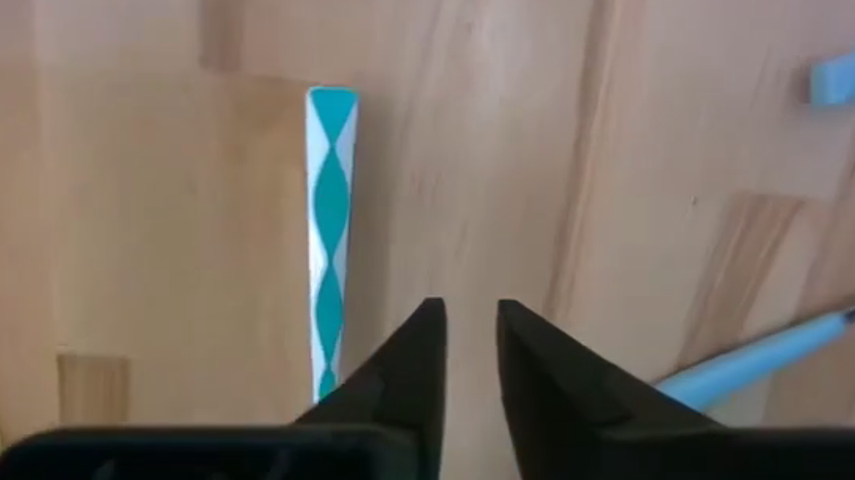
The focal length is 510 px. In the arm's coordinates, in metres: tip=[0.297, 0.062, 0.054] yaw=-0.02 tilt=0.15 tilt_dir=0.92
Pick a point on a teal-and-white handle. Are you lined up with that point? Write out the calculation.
Teal-and-white handle: at (332, 101)
Where the gripper would land: (440, 245)
Error right in the image ≈ -0.032 m
Error up in the image ≈ 0.046 m
Image right, in the arm's axes = (cos(yaw), sin(yaw)) = (cos(-0.02), sin(-0.02)) = (1.000, -0.020)
Image up, in the arm's axes = (-sin(yaw), cos(yaw)) = (0.020, 1.000)
Move = error right × image right + error up × image up = -0.032 × (1.000, -0.020) + 0.046 × (0.020, 1.000) = (-0.031, 0.047) m
Target = tip + move = (0.297, 0.062) + (-0.031, 0.047) = (0.266, 0.109) m
Length of the move = √((-0.031)² + 0.047²) = 0.056 m
Lined up (within 0.02 m)? 0.056 ≥ 0.02, so no
